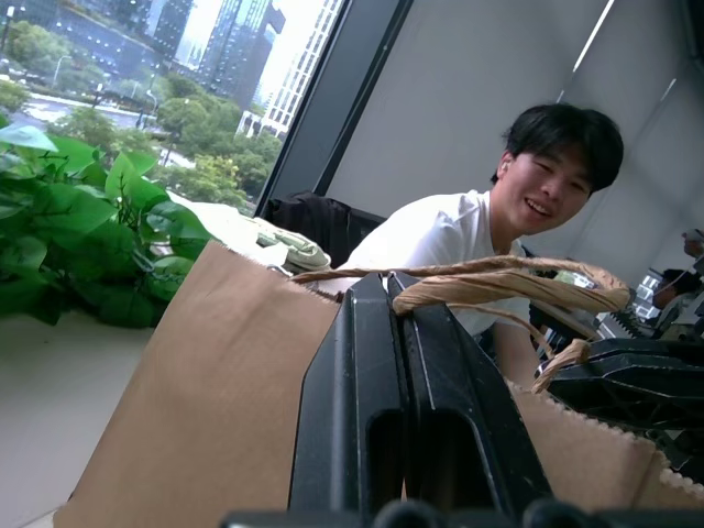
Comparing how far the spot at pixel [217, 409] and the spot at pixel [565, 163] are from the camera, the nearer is the spot at pixel [217, 409].
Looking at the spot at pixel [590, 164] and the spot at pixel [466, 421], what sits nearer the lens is the spot at pixel [466, 421].
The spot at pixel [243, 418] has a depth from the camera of 127 mm.
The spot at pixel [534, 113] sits 806 mm from the camera.
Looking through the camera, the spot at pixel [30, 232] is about 324 mm away.
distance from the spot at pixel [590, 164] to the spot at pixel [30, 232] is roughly 812 mm
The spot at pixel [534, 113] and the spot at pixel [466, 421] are 871 mm apart.
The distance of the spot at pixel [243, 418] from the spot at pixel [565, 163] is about 800 mm.
